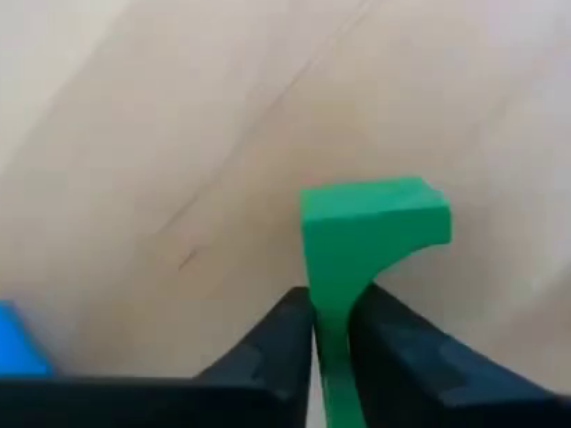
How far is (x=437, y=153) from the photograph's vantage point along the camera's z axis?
127 mm

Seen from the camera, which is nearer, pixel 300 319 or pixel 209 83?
pixel 300 319

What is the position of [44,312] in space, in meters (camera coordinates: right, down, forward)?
(-0.076, 0.031, 0.137)

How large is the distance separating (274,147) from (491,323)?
0.085m

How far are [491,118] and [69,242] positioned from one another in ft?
0.418

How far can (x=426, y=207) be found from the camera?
8.8 cm

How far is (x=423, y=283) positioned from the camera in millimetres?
135

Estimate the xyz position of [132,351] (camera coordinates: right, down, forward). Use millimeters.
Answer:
(-49, 44, 140)

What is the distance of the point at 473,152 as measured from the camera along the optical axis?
12.7cm

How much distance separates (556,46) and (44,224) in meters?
0.153

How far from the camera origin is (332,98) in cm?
12.4

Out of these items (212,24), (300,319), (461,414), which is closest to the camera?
(461,414)

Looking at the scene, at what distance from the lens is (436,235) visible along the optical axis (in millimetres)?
89

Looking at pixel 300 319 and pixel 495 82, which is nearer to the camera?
pixel 300 319

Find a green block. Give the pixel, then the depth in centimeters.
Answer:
(375,222), 8.8 centimeters

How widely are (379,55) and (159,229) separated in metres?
0.079

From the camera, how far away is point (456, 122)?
12.6cm

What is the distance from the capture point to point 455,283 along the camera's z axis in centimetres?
13.5
